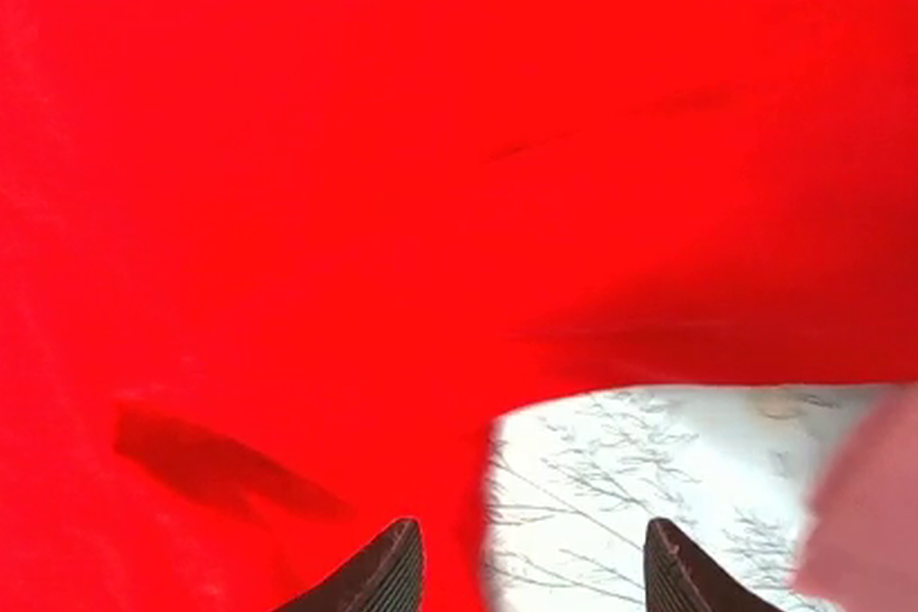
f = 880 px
Compute the distance along the gripper's forward axis from the finger tips to the red cloth seen at (327, 170). Use metres. Format: JSON
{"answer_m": 0.097}
Is the target, the red cloth seen at (327, 170), left or right of where the fingers are? Format: JSON
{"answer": "left"}
